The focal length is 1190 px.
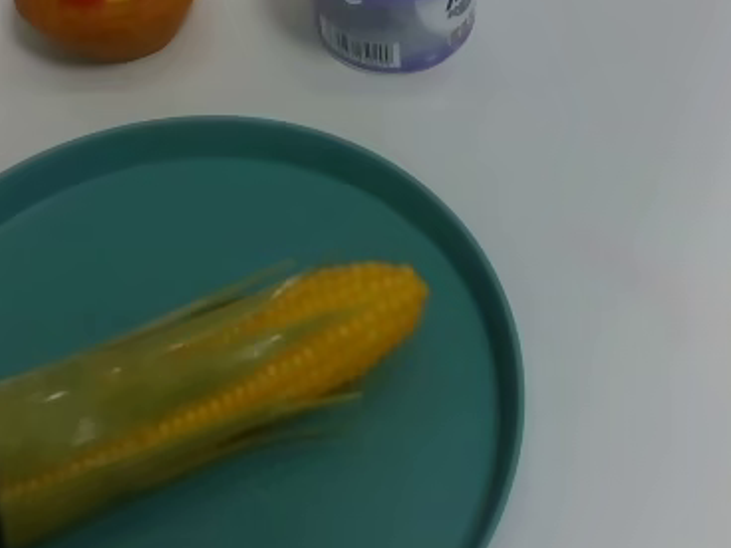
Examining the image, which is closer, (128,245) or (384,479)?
(384,479)

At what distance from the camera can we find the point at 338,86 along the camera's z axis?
0.467 m

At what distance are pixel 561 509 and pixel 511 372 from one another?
45 mm

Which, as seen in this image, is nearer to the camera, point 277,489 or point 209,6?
point 277,489

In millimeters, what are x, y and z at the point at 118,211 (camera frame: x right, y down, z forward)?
(-88, -22, 428)

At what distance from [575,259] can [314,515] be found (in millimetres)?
126

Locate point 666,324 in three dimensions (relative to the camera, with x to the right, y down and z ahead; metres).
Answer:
(0.099, 0.017, 0.392)

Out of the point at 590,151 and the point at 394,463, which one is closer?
the point at 394,463

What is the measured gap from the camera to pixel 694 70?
0.457m

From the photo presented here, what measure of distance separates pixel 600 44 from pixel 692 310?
12.8cm

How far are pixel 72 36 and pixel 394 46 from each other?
12.4 cm

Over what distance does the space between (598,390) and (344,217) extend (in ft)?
0.353

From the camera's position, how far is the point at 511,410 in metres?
0.371

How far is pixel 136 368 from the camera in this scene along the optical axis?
345mm

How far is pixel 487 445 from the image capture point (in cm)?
36.9

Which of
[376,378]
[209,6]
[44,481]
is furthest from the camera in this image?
[209,6]

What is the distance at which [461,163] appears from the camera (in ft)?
1.439

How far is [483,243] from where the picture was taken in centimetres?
41.7

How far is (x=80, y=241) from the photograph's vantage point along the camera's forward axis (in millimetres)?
421

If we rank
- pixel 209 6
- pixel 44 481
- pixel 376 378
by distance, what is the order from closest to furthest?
pixel 44 481, pixel 376 378, pixel 209 6

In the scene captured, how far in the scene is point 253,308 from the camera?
1.175 feet

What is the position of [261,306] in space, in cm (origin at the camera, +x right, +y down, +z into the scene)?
(-3.1, 1.0, 35.9)

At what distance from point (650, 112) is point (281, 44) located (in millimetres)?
150
